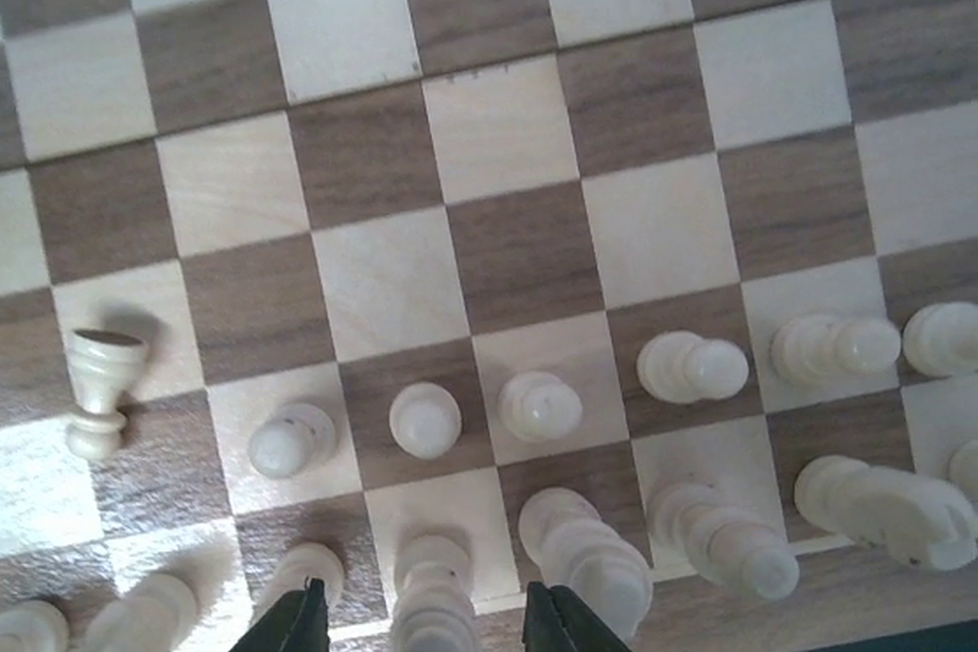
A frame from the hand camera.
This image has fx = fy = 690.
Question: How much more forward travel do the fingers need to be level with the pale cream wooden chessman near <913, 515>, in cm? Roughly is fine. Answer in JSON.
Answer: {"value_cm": 3}

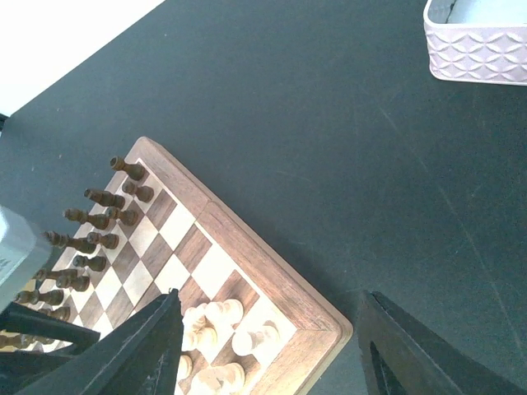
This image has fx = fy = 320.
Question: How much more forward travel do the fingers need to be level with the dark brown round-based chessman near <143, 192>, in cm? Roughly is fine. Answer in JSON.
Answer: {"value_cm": 20}

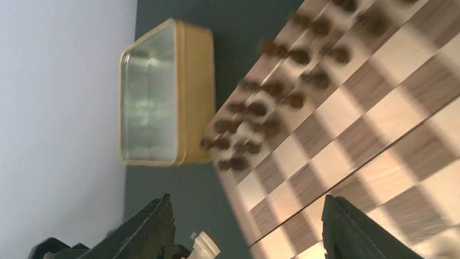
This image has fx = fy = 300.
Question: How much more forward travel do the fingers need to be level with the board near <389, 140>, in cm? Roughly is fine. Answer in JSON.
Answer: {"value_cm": 11}

